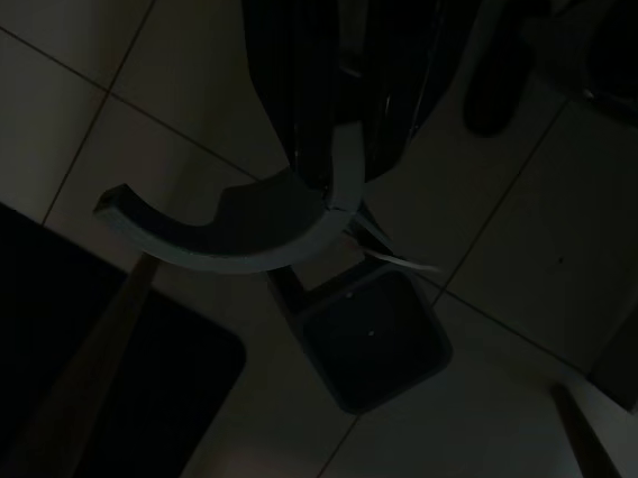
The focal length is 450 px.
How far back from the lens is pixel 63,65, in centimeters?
65.1cm
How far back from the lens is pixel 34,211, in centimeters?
68.8cm
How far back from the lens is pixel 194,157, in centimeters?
67.8cm
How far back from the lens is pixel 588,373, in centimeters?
74.6cm
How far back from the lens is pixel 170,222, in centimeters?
12.0cm
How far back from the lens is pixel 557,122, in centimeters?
67.0cm
